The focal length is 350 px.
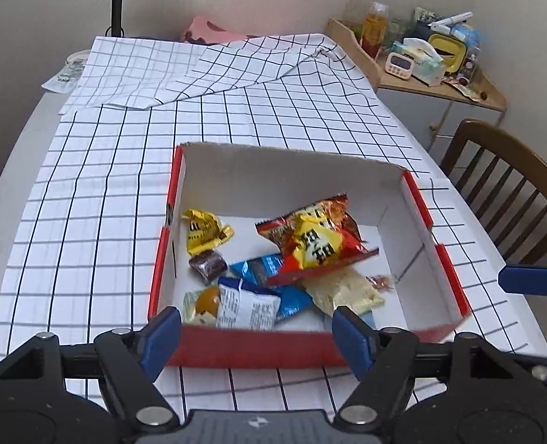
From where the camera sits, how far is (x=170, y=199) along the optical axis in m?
0.313

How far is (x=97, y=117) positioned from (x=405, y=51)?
0.856 meters

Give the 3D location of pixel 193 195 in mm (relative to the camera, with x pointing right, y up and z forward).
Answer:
(-99, 33, 424)

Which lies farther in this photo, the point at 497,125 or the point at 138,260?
the point at 497,125

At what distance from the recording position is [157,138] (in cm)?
54.8

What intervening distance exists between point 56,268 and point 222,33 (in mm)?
835

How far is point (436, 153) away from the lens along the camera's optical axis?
106.9 centimetres

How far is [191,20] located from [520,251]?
124.7 centimetres

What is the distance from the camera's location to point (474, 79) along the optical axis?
1.048 metres

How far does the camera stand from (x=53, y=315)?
0.312m

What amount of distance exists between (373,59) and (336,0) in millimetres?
311

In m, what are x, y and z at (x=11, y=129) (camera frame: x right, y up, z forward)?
(-0.894, 0.327, 0.914)

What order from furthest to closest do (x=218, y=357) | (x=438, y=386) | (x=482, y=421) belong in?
(x=438, y=386)
(x=218, y=357)
(x=482, y=421)

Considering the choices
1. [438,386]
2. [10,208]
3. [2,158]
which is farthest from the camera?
[2,158]

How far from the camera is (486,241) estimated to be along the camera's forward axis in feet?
1.707

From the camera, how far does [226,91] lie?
69.6 centimetres

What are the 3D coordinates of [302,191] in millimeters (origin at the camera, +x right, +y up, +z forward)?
(36, 38, 435)

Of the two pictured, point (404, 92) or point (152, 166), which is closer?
point (152, 166)

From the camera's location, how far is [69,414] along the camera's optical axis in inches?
2.03

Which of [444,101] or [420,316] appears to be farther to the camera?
[444,101]

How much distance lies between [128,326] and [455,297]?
13.02 inches

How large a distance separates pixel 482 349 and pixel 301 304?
11.15 inches

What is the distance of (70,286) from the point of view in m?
0.341
